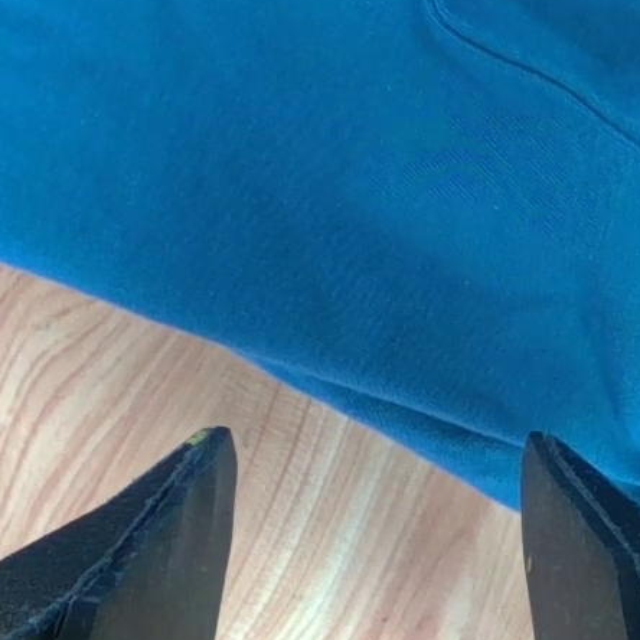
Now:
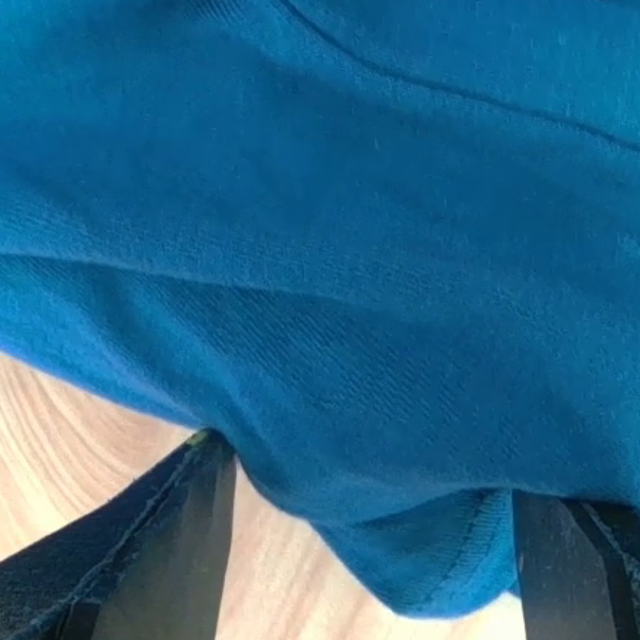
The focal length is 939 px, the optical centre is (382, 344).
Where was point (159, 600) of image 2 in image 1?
on the gripper
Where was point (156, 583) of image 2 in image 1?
on the gripper
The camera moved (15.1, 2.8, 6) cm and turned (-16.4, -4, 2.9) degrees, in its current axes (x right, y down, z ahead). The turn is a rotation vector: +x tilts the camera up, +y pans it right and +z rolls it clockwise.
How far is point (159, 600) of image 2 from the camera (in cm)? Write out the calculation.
Match in image 1: it moves with the camera, so can't triangulate
Estimated depth ≈ 9.8 cm
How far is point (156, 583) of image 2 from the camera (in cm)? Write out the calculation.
Match in image 1: it moves with the camera, so can't triangulate
Estimated depth ≈ 9.7 cm
